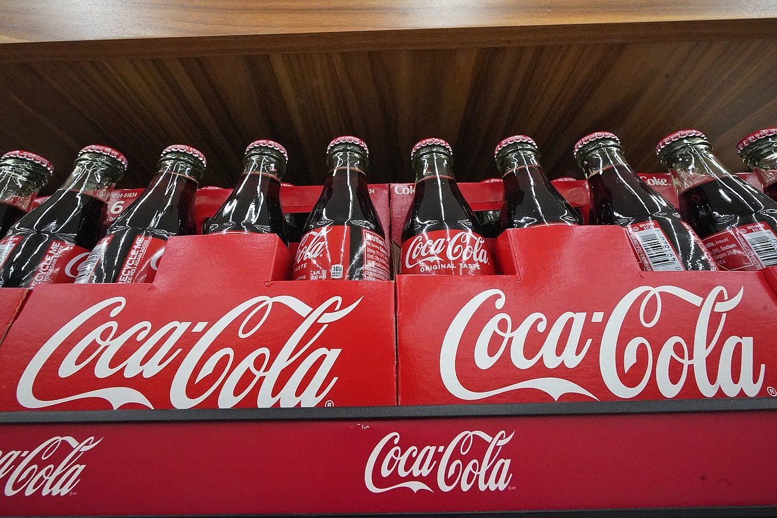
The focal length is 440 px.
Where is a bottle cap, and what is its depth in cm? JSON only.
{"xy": [677, 137], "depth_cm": 33.4}
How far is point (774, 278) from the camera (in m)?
0.22
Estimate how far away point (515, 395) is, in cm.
19.3
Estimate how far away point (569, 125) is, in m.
0.38
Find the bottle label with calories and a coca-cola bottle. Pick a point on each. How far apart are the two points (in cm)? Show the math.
Bottle label with calories: pixel (339, 256), depth ≈ 25.0 cm
Coca-cola bottle: pixel (344, 223), depth ≈ 28.8 cm
Gap in the image plane ≈ 2.2 cm
Depth gap = 28.8 - 25.0 = 3.8 cm
Total distance = √(gap in the image plane² + depth gap²) = √(2.2² + 3.8²) = 4.4 cm
